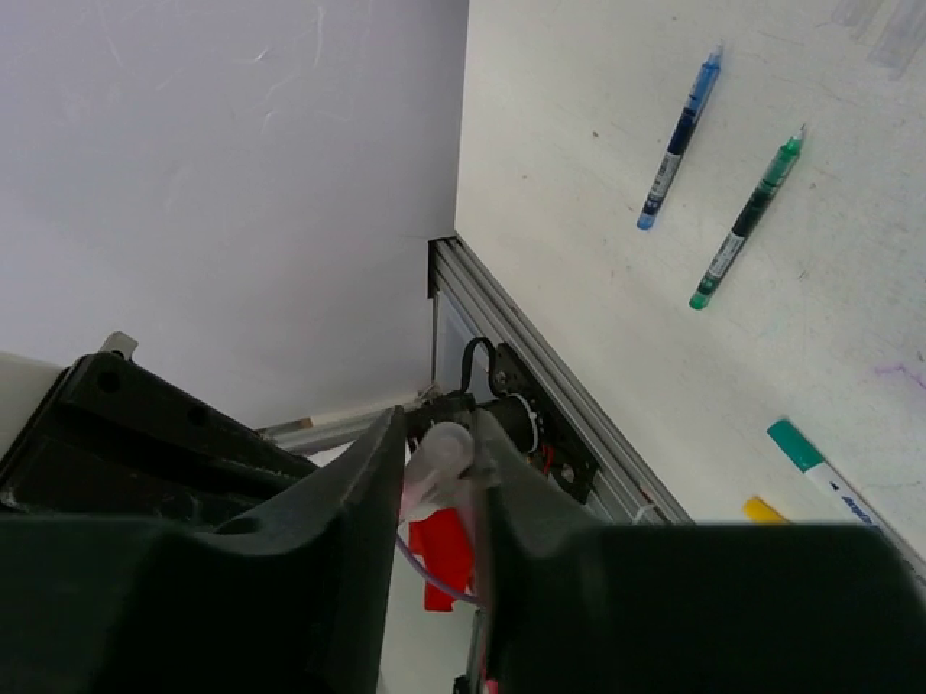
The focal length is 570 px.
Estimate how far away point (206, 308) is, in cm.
73.3
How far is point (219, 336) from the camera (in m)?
0.765
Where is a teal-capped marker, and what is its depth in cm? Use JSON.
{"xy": [796, 447], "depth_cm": 31.0}
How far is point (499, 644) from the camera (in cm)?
6.5
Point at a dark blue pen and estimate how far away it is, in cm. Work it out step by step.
Location: (709, 73)
Endpoints: (641, 229), (720, 45)
Size in the image = sqrt((720 - 641)^2 + (229 - 45)^2) = 200 px
True size: about 11.7 cm
Depth = focal length * true size / size in the image = 570 * 11.7 / 200 = 33.3 cm
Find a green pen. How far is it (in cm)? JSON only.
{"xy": [779, 166], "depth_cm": 28.5}
